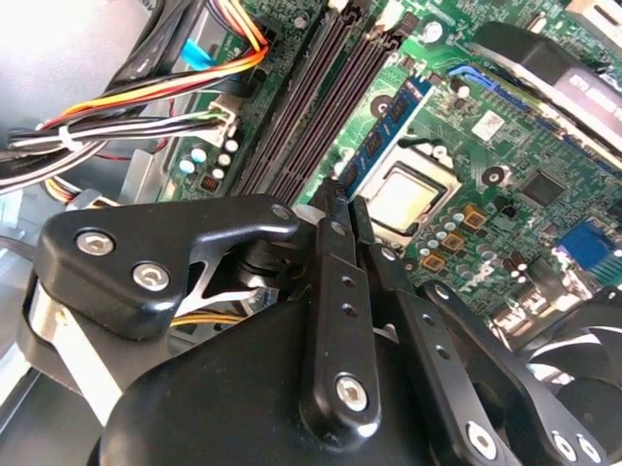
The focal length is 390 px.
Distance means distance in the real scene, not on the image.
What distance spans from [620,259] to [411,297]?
0.178 m

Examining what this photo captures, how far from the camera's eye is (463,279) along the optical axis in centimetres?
25.3

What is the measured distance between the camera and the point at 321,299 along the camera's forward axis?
85 mm

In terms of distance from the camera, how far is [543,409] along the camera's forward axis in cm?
8.7

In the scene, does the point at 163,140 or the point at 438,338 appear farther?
the point at 163,140

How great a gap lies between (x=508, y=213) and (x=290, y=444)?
0.197 meters

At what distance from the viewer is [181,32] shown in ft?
0.421

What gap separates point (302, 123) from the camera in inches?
7.43

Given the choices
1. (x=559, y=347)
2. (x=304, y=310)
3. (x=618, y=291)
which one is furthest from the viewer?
(x=559, y=347)

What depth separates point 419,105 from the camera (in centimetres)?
13.6

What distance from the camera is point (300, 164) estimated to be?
0.202m

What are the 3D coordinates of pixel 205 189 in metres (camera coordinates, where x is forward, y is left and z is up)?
(0.211, 0.057, 0.022)

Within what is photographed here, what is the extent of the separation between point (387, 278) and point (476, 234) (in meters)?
0.143

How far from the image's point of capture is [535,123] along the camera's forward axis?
193 millimetres

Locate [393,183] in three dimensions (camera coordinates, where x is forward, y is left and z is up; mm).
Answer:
(208, -45, 25)

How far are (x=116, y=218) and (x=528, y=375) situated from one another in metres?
0.106

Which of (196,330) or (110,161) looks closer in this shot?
(110,161)
